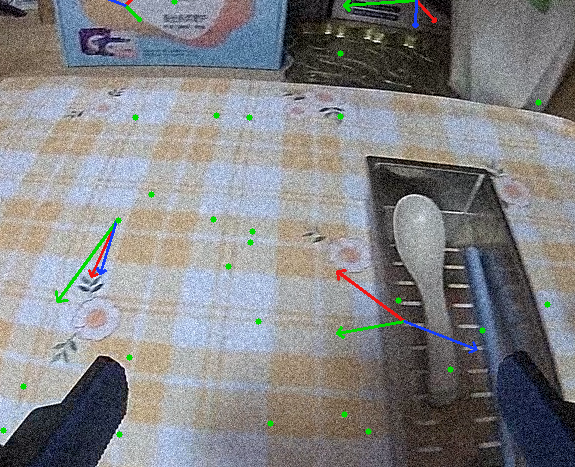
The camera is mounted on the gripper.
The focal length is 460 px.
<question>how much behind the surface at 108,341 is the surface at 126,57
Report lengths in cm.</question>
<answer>Around 25.1 centimetres deeper.</answer>
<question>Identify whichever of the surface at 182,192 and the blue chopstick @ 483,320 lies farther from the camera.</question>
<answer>My answer is the surface at 182,192.</answer>
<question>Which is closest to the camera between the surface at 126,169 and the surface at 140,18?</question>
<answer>The surface at 126,169 is nearer the lens.</answer>
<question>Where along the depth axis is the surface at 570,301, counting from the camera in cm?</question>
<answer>29.4 centimetres, roughly.</answer>
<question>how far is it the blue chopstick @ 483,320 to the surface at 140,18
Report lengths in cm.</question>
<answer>It's about 46.0 centimetres.</answer>
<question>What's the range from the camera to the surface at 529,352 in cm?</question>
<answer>23.3 centimetres, roughly.</answer>
